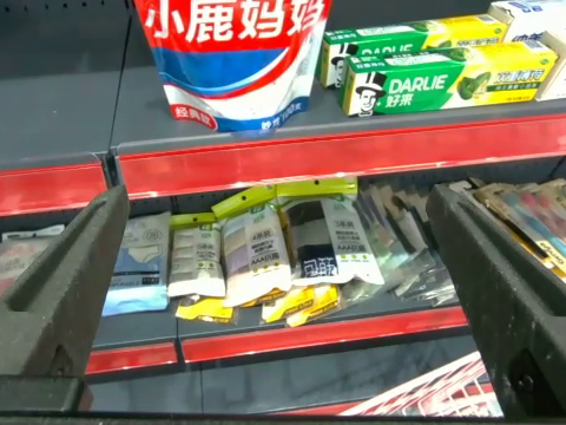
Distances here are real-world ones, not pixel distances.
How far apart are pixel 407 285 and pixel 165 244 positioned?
17.88 inches

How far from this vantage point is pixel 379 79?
33.7 centimetres

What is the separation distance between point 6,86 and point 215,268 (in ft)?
1.381

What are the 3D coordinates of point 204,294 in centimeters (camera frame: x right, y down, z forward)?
(-13.6, 14.1, 66.4)

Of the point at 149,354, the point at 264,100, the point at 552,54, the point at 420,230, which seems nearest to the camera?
the point at 264,100

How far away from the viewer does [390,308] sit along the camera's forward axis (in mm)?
728

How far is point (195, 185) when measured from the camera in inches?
12.87

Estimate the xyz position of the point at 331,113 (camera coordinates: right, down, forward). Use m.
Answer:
(0.043, -0.088, 0.359)

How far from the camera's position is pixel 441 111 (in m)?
0.379

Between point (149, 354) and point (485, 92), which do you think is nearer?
point (485, 92)

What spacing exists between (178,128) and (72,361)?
0.273 meters

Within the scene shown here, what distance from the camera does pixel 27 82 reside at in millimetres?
388

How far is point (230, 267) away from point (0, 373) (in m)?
0.639

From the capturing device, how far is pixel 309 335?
701 mm

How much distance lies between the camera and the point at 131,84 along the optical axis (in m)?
0.387

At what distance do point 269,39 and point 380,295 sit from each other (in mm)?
568

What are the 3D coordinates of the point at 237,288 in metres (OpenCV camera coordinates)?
(-0.078, 0.129, 0.660)

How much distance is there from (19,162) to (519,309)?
34.3cm

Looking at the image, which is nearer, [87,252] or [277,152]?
[87,252]

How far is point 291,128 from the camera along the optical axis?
0.338 metres

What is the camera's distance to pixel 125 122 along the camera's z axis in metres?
0.340

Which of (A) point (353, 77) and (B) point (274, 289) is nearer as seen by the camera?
(A) point (353, 77)

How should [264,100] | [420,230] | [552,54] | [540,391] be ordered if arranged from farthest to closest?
[420,230] → [552,54] → [264,100] → [540,391]
